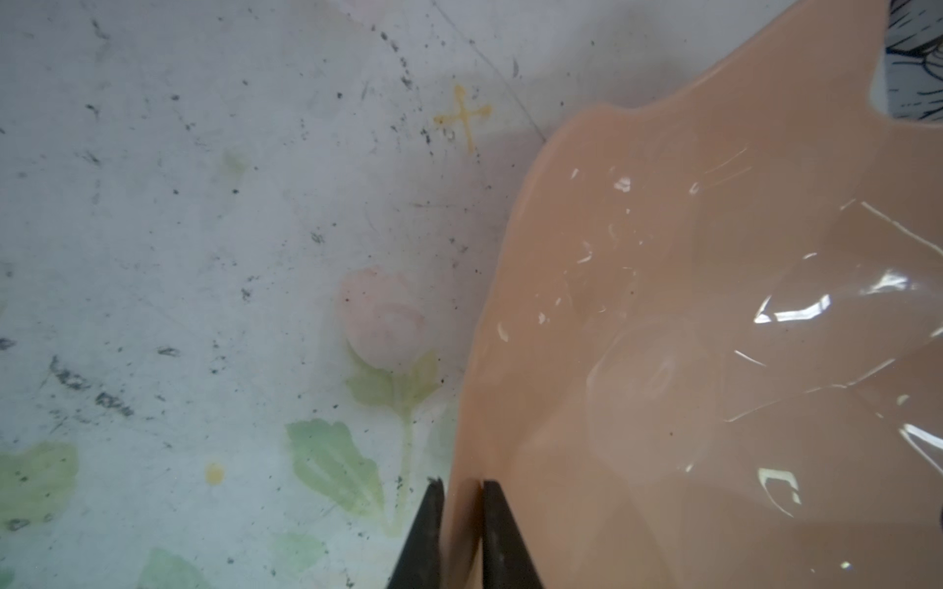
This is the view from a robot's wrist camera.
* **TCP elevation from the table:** 57 mm
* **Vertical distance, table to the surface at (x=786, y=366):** 27 mm
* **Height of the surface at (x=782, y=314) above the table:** 29 mm
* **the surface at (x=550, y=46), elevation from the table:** 0 mm
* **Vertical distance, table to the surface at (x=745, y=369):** 23 mm
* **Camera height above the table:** 146 mm
